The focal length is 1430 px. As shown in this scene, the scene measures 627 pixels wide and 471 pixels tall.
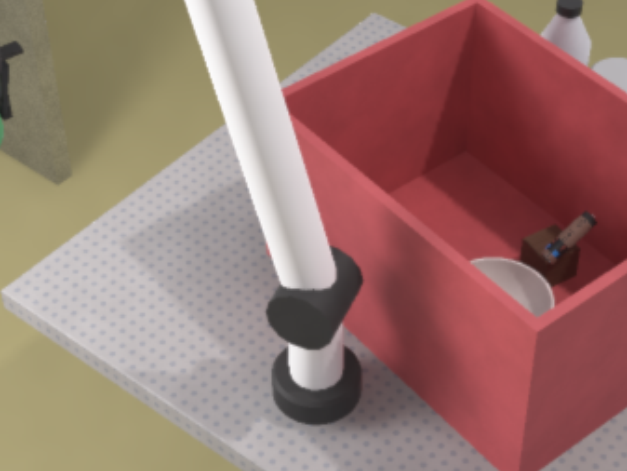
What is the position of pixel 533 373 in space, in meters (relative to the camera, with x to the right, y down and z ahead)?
(0.192, 0.120, 1.253)

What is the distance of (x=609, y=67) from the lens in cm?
165.0

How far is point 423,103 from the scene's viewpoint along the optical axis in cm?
160.2

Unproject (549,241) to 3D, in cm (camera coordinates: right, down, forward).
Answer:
(25.5, 0.6, 153.7)

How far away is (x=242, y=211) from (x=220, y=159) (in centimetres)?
9.6

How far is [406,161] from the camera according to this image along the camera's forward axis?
164.5 centimetres

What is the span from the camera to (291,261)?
1.30 metres

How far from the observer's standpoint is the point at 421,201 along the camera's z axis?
5.409 feet

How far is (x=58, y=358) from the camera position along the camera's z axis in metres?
2.58

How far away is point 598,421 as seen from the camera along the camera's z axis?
1.41 meters

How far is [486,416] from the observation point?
4.438ft
